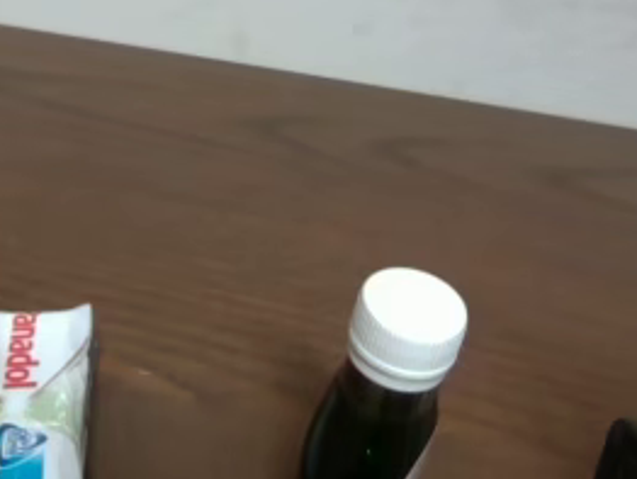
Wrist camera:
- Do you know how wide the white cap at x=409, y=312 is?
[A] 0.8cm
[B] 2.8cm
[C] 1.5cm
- B
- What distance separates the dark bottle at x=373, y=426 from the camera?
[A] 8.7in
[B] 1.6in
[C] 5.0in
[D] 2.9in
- A
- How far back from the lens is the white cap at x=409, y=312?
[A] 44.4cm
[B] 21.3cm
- B
